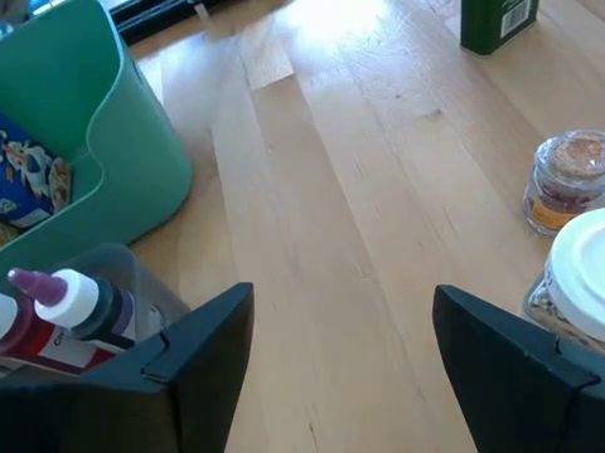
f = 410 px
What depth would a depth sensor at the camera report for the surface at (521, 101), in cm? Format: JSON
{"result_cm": 30.0}
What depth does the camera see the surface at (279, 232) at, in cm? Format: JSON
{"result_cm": 30.6}
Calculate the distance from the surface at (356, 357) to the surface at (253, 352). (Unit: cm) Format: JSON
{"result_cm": 6.7}
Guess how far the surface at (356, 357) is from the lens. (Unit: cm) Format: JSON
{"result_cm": 24.3}
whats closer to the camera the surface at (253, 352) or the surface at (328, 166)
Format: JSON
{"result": "surface at (253, 352)"}
